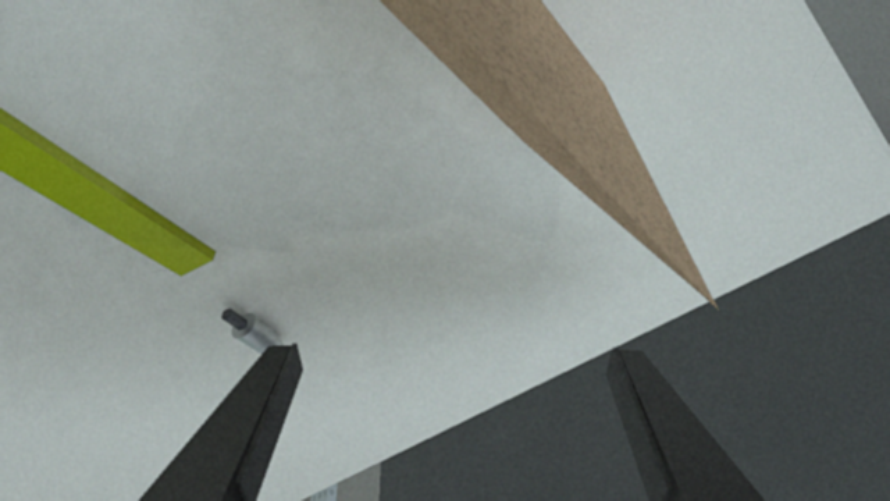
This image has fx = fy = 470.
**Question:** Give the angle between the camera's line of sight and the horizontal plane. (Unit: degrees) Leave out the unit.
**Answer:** 41

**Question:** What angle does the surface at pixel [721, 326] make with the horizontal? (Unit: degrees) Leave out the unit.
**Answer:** 90

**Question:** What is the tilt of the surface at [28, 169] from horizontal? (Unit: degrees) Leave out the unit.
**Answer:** 0

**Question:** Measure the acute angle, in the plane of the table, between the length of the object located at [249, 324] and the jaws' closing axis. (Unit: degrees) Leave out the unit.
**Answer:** 68

